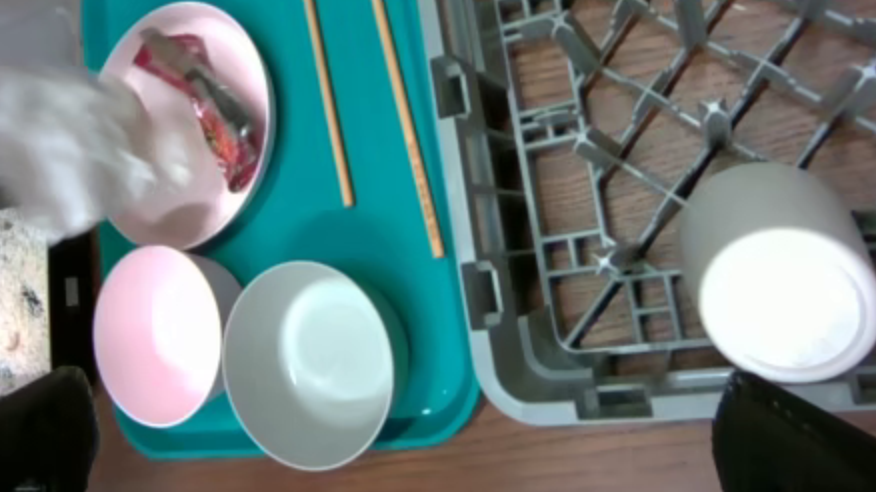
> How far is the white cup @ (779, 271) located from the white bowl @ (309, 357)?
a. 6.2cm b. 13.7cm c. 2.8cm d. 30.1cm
d
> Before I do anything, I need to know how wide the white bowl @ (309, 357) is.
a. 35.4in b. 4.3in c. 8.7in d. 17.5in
b
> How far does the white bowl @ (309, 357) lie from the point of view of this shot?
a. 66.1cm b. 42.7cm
b
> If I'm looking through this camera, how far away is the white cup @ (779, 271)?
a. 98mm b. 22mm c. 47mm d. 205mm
d
